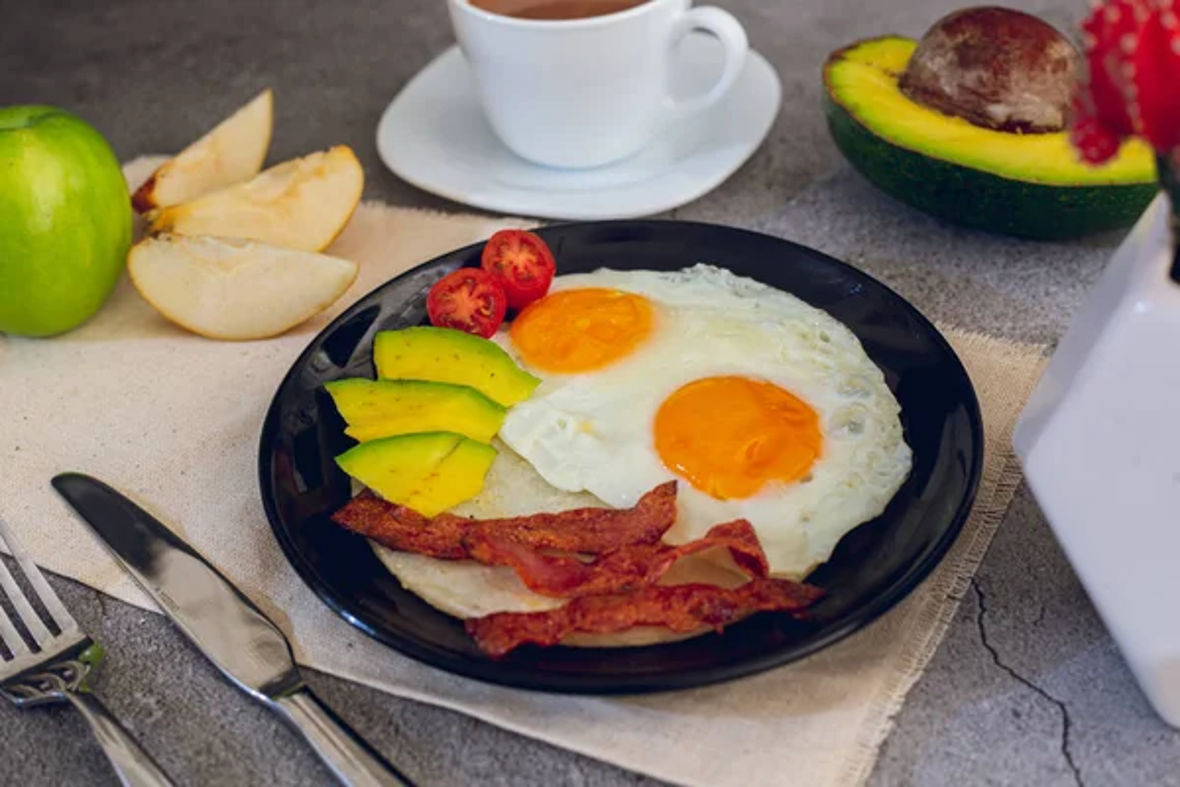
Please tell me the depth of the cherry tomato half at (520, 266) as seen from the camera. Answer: About 63.5 centimetres from the camera.
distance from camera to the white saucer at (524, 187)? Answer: Looks like 74.2 centimetres.
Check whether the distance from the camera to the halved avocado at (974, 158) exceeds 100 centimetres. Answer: No
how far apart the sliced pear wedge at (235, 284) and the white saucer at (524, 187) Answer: About 13.2 centimetres apart.
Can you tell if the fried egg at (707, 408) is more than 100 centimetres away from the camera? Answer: No
